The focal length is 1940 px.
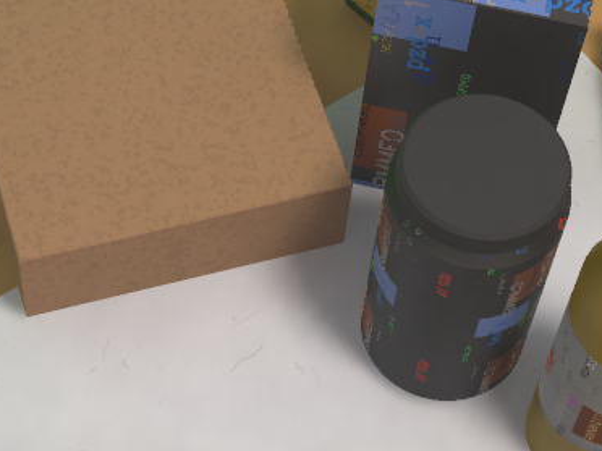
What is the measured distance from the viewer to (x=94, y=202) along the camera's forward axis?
90.1 cm

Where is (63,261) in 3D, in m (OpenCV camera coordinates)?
(-0.109, 0.016, 0.894)

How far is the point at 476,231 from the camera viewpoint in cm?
79.2

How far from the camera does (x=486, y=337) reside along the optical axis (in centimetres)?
86.1

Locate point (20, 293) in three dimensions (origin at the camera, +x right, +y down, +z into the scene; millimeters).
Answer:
(-135, 33, 932)

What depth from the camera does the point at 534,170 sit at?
2.652ft

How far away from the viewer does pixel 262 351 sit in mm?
927

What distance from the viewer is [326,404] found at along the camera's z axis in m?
0.915

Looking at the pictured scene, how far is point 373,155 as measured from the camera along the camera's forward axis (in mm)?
954

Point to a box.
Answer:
(476, 7)

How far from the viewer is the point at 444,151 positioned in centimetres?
81.1
